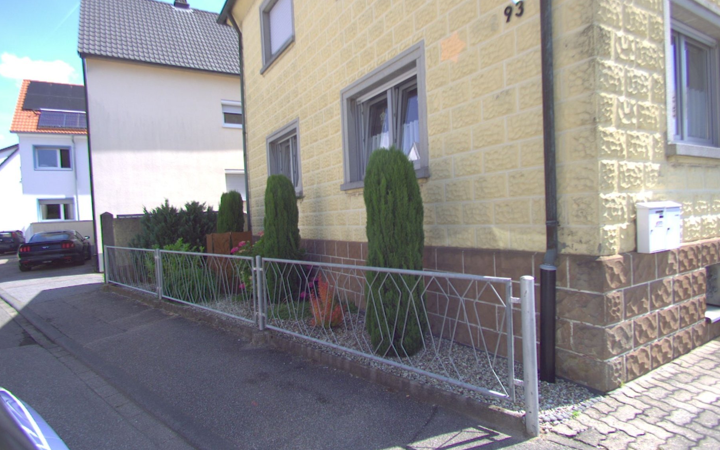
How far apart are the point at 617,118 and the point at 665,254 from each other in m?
1.16

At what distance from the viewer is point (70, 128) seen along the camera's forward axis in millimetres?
21738

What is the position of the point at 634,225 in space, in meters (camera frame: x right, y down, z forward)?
(2.07, 0.01, 3.07)

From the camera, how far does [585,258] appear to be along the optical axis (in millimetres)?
2979

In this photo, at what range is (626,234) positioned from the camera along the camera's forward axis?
302cm

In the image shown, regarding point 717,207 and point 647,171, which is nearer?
point 647,171

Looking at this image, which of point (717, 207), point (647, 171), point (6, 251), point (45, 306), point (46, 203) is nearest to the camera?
point (647, 171)

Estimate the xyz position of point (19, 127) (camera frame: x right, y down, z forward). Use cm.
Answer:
(-1836, -512, 2068)

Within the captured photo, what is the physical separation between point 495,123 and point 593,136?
0.89 meters

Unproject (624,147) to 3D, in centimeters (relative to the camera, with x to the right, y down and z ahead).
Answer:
(195, -56, 300)

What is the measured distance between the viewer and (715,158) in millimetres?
3846

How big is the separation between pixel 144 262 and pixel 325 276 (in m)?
4.15

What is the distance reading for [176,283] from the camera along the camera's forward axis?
22.3ft

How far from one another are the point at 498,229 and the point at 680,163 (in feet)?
5.16

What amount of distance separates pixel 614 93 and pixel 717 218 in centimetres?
201

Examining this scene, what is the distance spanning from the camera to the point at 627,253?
2956 mm

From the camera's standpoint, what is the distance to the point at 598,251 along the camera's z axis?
2.91 m

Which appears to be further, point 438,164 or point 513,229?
point 438,164

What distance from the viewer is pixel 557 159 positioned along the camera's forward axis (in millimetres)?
3076

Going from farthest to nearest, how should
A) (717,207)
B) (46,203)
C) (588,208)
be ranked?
1. (46,203)
2. (717,207)
3. (588,208)

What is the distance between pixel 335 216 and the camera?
630 cm

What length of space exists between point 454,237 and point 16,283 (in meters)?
13.0

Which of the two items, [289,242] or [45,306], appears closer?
[289,242]
